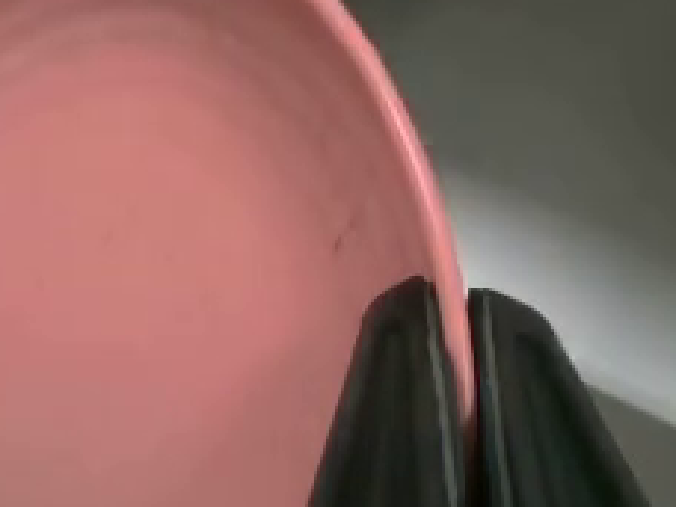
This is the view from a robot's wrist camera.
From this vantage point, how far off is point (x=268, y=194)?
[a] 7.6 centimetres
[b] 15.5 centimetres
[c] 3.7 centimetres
b
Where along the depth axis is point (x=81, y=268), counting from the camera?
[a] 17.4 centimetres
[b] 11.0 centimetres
a
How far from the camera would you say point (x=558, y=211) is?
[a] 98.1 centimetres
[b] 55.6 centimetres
b
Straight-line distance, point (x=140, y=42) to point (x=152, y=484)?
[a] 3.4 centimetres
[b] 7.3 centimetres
b
